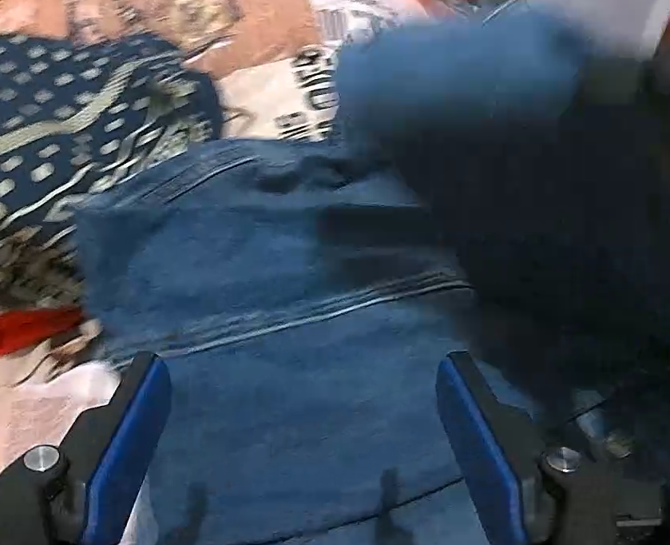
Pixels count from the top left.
(1) Camera-to-point [202, 54] range?
Solution: roughly 49.5 cm
(2) Under 54 cm from the camera, point [131, 162]? Answer yes or no.
Solution: yes
(3) Is the separation between point [116, 245] and the camera under 18 cm? Answer yes or no.
Solution: no
(4) I'm trying to figure out how much farther back point [246, 367] is than point [320, 480]. Any idea?
Solution: roughly 3.6 cm
(5) I'd like the distance from the camera to point [512, 365].
Solution: roughly 23.1 cm
(6) Please compute the straight-line distance between point [512, 365] and point [246, 367].
Solution: roughly 13.0 cm
(7) Depth to point [197, 236], please.
Solution: roughly 25.9 cm
(8) What is the Euclidean distance between point [131, 162] and point [197, 236]?
Solution: roughly 7.4 cm
